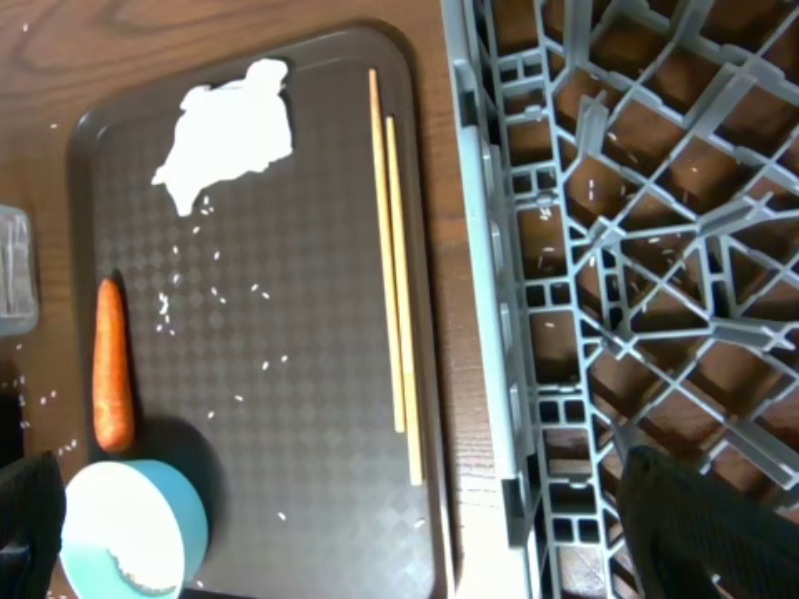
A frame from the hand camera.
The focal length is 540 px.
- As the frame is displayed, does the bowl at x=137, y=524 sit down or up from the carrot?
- Down.
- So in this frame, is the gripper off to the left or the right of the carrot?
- Right.
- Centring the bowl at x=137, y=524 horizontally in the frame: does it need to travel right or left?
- Right.
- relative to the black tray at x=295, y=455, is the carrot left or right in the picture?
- Left.
